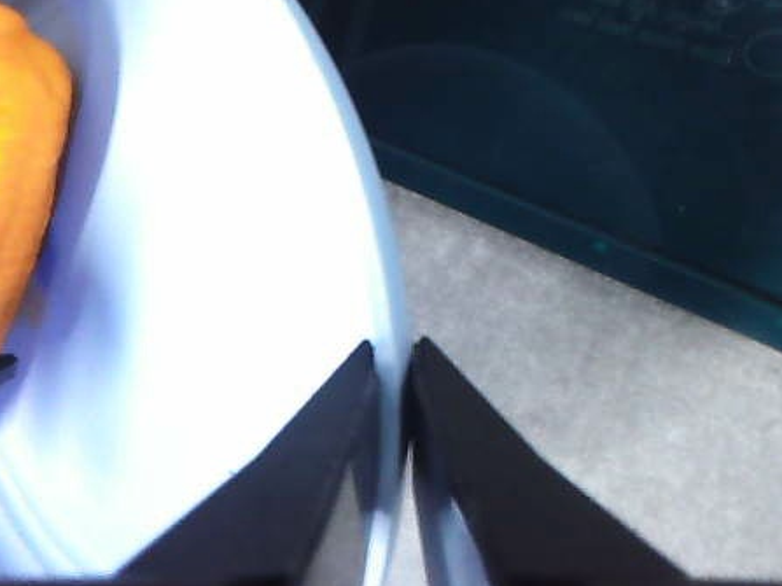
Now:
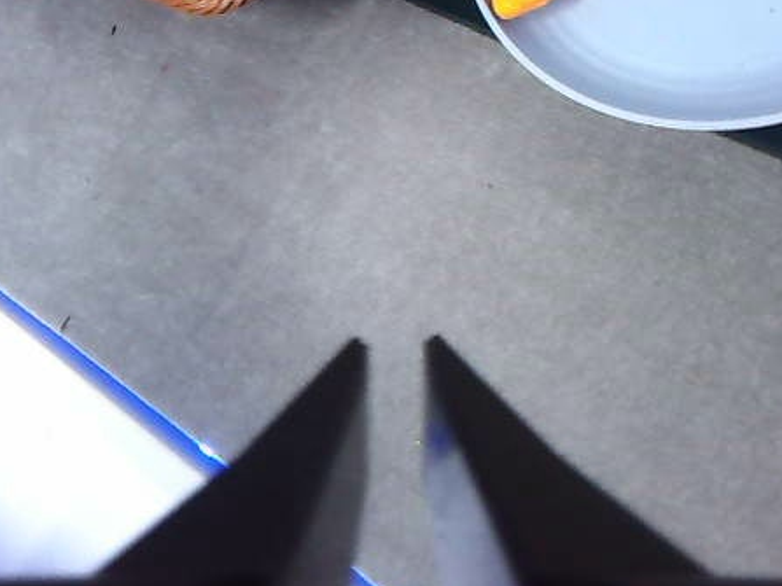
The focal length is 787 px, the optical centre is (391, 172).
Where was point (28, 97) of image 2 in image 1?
out of view
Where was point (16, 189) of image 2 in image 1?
out of view
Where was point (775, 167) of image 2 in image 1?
out of view
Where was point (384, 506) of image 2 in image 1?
out of view
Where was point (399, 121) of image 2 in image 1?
hidden
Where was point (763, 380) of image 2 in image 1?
out of view
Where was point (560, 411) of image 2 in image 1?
out of view
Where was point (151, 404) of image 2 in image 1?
out of view
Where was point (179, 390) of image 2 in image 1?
out of view
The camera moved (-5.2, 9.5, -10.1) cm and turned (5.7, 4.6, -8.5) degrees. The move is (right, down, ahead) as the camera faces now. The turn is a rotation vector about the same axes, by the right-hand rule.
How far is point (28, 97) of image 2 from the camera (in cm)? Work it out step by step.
Match in image 1: out of view, so can't triangulate
Depth ~ 44.0 cm
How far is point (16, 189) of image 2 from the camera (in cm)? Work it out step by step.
Match in image 1: out of view, so can't triangulate
Depth ~ 43.1 cm
